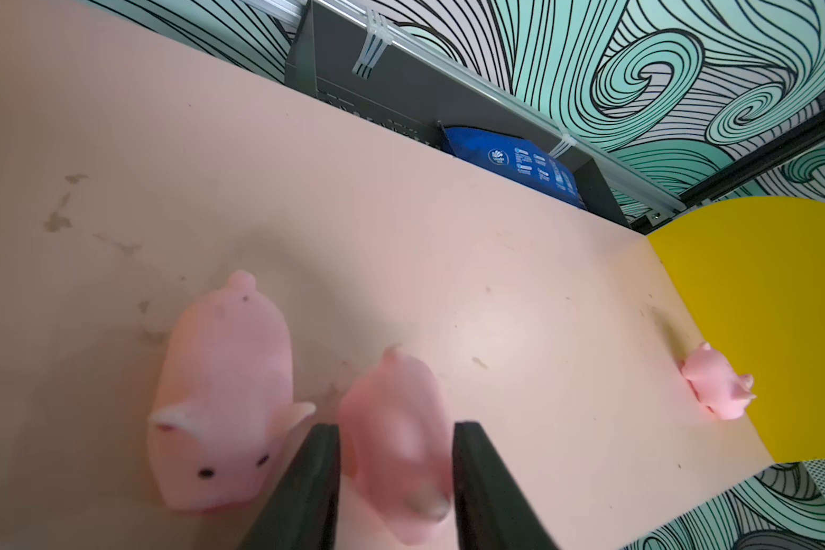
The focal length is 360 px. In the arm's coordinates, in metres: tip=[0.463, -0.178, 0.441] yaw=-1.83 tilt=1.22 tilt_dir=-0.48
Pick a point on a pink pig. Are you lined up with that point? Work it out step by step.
Pink pig: at (224, 408)
Going straight down, the gripper lands at: (396, 440)
Gap right in the picture ≈ -0.044 m
Gap up in the picture ≈ 0.002 m
Picture right, in the arm's axes = (cos(yaw), sin(yaw)) = (cos(-1.83), sin(-1.83)) = (-0.256, -0.967)
Picture up, in the arm's axes = (-sin(yaw), cos(yaw)) = (0.967, -0.256)
Move = gap right × picture right + gap up × picture up = -0.044 × (-0.256, -0.967) + 0.002 × (0.967, -0.256) = (0.013, 0.042) m
Target = tip + move = (0.463, -0.178) + (0.013, 0.042) = (0.476, -0.136) m
Length of the move = √(0.013² + 0.042²) = 0.044 m
Lined up (within 0.02 m)? 0.044 ≥ 0.02, so no
